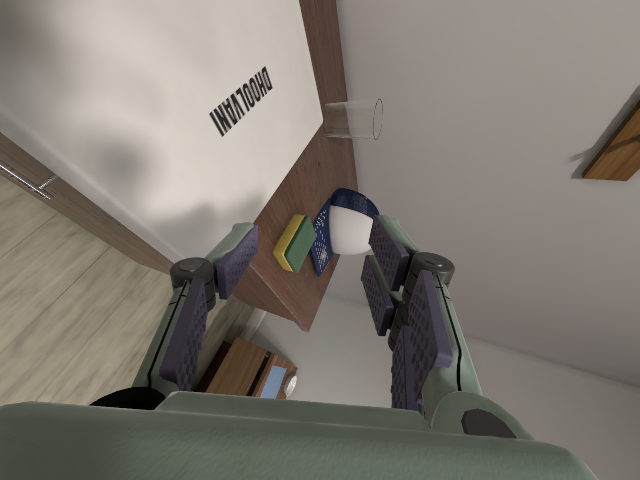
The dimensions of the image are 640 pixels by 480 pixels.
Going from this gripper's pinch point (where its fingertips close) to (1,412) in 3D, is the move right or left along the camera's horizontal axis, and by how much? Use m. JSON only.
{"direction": "left", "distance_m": 0.036}

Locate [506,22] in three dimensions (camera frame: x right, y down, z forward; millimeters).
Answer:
(309, -360, 394)

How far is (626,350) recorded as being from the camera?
95.7cm

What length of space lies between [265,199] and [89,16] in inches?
7.97

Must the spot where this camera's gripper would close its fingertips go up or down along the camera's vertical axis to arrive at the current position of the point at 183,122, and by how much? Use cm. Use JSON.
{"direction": "up", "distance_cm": 10.7}

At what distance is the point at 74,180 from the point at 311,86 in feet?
1.058

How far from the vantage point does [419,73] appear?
0.494m

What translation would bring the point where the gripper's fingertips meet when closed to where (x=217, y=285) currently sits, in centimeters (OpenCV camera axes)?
(-4.1, 1.2, -2.3)

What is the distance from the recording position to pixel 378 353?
148.1 cm

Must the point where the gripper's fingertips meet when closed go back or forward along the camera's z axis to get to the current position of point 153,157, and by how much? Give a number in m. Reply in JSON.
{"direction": "forward", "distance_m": 0.053}

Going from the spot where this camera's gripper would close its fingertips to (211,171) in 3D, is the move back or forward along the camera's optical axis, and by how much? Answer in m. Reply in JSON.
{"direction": "forward", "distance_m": 0.102}

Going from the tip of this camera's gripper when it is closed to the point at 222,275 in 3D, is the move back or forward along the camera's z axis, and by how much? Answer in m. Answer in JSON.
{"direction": "back", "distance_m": 0.032}

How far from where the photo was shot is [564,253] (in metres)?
0.706

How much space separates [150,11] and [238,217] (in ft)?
0.572

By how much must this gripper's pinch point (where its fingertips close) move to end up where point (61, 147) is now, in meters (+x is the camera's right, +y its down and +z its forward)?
(-0.145, -0.062, 0.007)

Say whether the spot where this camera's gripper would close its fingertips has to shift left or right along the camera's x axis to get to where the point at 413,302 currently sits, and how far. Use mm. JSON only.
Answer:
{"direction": "right", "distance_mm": 38}

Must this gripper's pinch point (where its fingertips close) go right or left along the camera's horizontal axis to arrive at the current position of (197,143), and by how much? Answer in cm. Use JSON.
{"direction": "left", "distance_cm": 10.5}

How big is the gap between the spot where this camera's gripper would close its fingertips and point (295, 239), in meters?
0.289

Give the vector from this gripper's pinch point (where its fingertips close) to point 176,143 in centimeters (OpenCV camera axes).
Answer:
(-11.4, -8.8, 6.7)

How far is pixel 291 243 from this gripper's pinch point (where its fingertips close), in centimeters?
28.5
